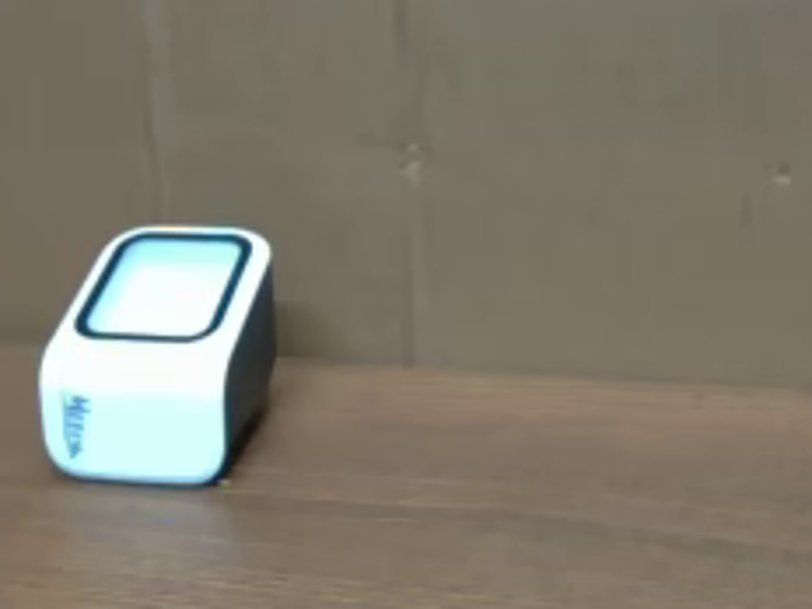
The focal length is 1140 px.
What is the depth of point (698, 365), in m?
0.62
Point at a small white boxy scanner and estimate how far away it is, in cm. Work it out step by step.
Location: (162, 344)
Endpoints: (43, 357), (274, 357)
Size in pixels = 274 - 43 = 231 px
True size ≈ 11.1 cm
Distance = focal length · true size / size in pixels = 1140 · 11.1 / 231 = 54.8 cm
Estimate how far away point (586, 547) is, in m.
0.47
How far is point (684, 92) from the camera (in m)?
0.56
